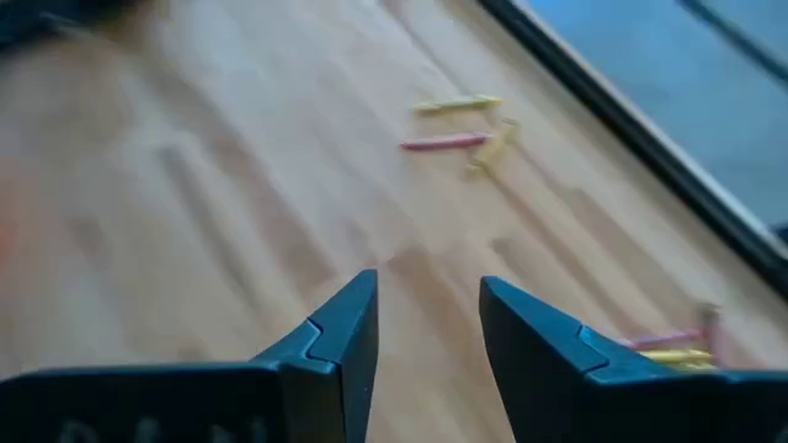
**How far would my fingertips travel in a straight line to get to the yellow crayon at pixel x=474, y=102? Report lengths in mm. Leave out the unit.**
370

